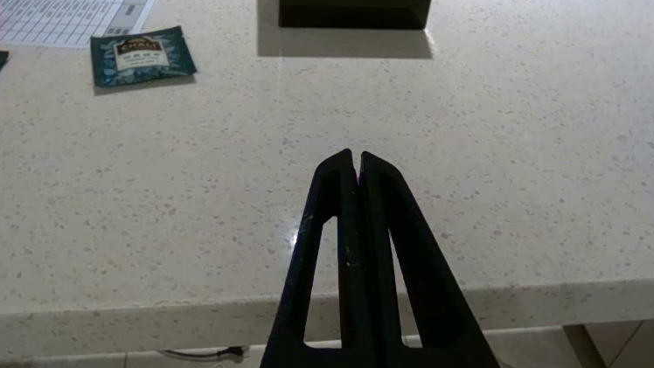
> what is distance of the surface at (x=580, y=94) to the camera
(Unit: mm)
It's about 461 mm away.
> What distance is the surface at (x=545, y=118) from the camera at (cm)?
It's 43.3 cm away.
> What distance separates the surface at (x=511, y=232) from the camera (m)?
Roughly 0.337 m from the viewpoint.
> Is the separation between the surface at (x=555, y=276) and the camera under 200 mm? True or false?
false
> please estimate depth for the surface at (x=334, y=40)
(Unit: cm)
Close to 50.2 cm.
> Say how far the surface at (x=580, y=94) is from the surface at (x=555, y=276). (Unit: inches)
Estimated: 8.1 in.
